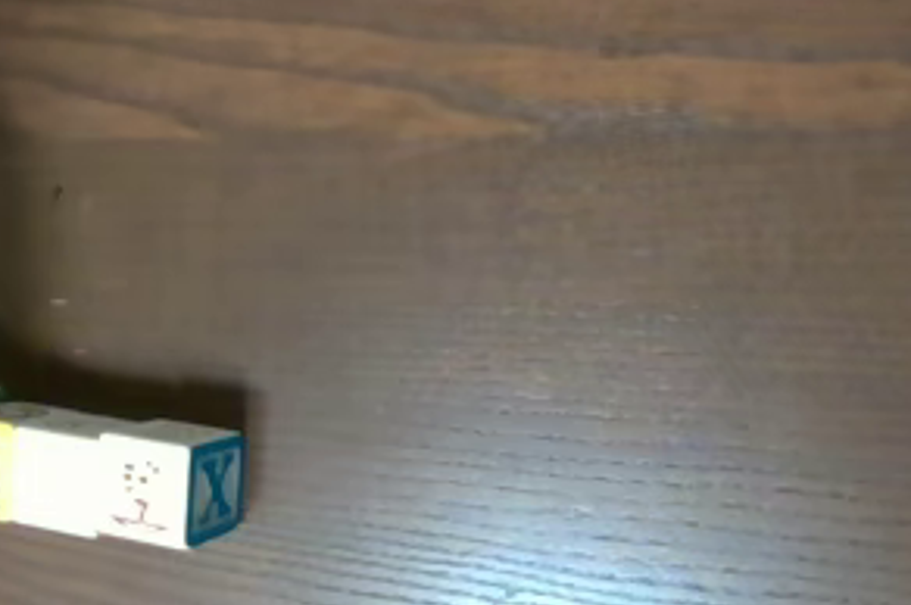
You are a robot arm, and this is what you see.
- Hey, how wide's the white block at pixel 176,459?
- 3.6 cm.
